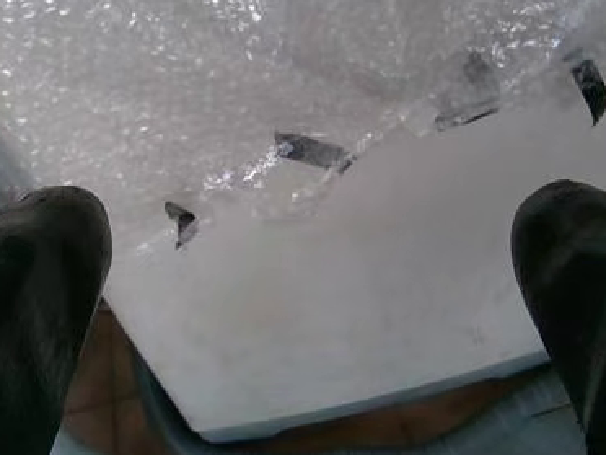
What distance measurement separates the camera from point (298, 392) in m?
0.829

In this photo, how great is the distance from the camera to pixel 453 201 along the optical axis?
559 millimetres

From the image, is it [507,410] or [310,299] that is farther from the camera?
[507,410]

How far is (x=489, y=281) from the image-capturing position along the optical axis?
27.07 inches

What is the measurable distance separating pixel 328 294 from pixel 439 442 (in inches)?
13.36

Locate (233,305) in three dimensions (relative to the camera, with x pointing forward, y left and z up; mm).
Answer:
(635, 66, -73)

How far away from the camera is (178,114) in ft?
1.286

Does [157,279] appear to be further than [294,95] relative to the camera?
Yes

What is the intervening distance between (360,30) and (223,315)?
1.159ft

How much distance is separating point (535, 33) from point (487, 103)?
0.170ft

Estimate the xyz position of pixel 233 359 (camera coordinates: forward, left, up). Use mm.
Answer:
(742, 77, -144)

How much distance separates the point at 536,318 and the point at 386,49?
315 mm

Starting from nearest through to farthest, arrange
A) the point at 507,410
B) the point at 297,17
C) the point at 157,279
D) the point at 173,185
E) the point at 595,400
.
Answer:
the point at 595,400 < the point at 297,17 < the point at 173,185 < the point at 157,279 < the point at 507,410

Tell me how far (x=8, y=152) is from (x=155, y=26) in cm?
15.0

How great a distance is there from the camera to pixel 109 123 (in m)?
0.395

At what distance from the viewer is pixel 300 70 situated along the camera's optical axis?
1.259 feet

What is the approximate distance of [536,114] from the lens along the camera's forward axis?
1.607 ft

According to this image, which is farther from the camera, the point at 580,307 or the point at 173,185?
the point at 173,185

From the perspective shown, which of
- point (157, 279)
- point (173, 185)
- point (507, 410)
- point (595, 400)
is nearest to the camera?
point (595, 400)

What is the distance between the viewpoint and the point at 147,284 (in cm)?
58.5

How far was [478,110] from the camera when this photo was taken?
1.435 feet

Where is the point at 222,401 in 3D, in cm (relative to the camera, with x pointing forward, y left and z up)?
(82.1, 9.9, -21.1)
